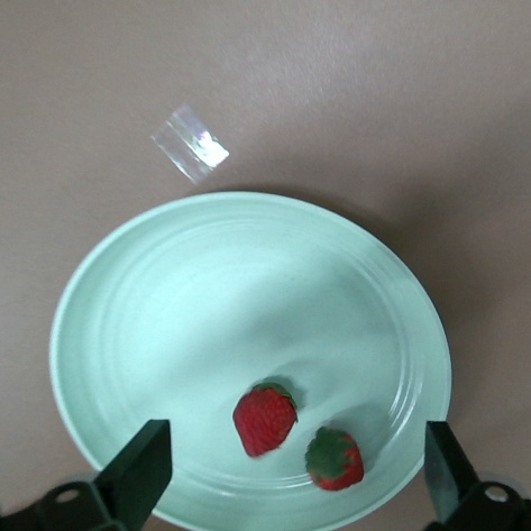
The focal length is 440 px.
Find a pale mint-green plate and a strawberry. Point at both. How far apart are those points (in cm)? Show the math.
Pale mint-green plate: at (217, 294), depth: about 22.3 cm
Strawberry: at (335, 464), depth: about 22.7 cm
Difference in the image plane: about 10.8 cm
Depth difference = 22.7 - 22.3 = 0.4 cm
Total distance = sqrt(difference in the image plane^2 + depth difference^2) = sqrt(10.8^2 + 0.4^2) = 10.8 cm
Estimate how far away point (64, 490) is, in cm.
10.4
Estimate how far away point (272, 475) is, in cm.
25.3
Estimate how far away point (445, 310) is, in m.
0.230
